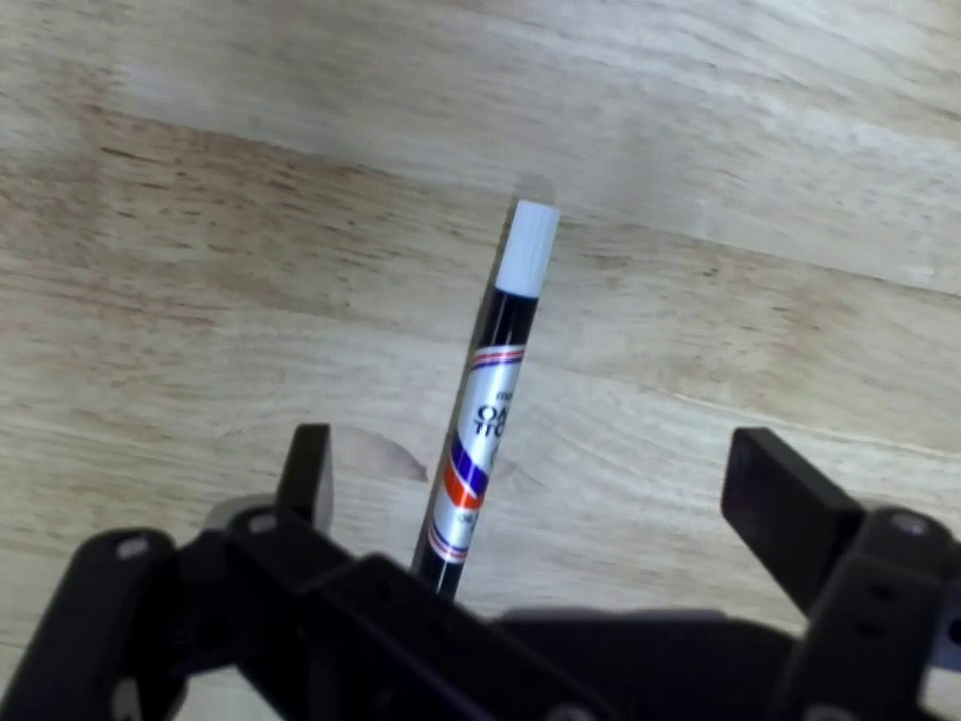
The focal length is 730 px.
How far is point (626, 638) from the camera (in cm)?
9.2
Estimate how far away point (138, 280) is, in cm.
24.7
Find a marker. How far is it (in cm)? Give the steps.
Position in the image: (532, 233)
Opposite edges: (462, 391), (510, 405)
Span in pixels = √((510 − 462)² + (405 − 391)²) = 50 px
Real span ≈ 1.6 cm
Distance = focal length × real span ÷ span in pixels = 730 × 1.6 ÷ 50 = 23.4 cm
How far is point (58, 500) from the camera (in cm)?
27.0
